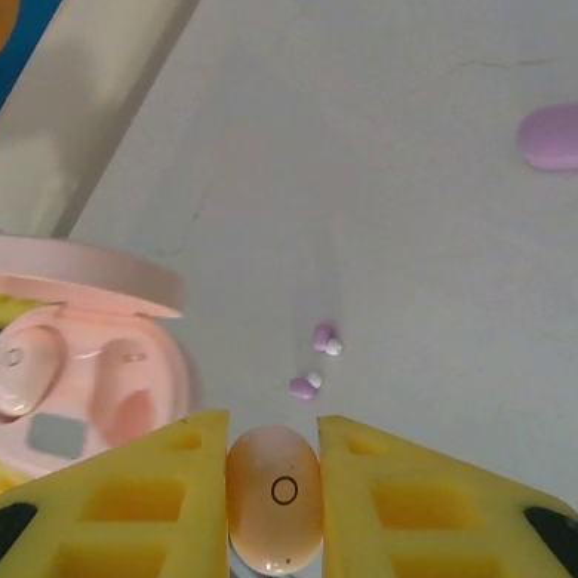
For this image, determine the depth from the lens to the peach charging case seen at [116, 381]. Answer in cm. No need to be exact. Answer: 14 centimeters.
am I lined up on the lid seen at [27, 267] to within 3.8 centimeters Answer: No.
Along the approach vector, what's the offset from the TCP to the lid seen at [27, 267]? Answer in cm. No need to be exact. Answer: 4 centimeters.
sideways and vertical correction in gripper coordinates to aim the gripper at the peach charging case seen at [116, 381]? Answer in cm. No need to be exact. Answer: Left by 4 centimeters and down by 2 centimeters.
